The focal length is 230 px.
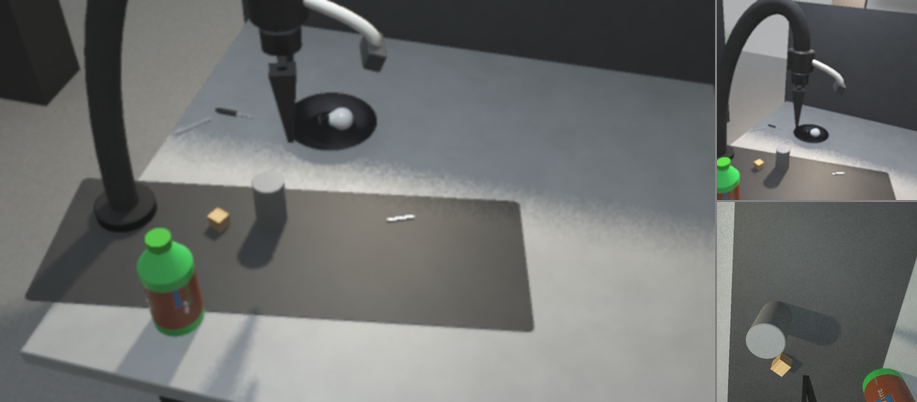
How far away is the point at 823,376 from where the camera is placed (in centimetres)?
37.5

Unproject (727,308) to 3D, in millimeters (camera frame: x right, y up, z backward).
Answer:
(-131, -10, -336)

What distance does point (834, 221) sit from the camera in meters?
0.29

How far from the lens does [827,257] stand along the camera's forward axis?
310 mm

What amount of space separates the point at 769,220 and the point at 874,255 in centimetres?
14.5

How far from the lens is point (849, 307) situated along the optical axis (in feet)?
1.10

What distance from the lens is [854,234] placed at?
0.30 metres

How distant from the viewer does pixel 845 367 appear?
14.56 inches

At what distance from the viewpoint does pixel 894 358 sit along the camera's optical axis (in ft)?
1.20

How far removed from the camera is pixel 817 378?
1.236 ft

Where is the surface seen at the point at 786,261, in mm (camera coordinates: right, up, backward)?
(-41, 55, -312)

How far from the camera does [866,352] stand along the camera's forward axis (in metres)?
0.36

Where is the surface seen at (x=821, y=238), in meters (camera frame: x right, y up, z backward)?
(0.005, 0.082, -0.302)
